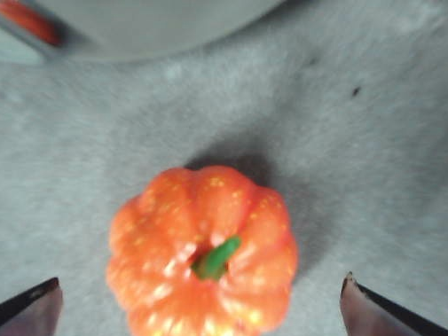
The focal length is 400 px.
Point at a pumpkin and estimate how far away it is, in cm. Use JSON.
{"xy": [202, 265], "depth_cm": 14.6}
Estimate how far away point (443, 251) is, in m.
0.192
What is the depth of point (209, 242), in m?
0.148
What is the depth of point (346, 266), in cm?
19.8
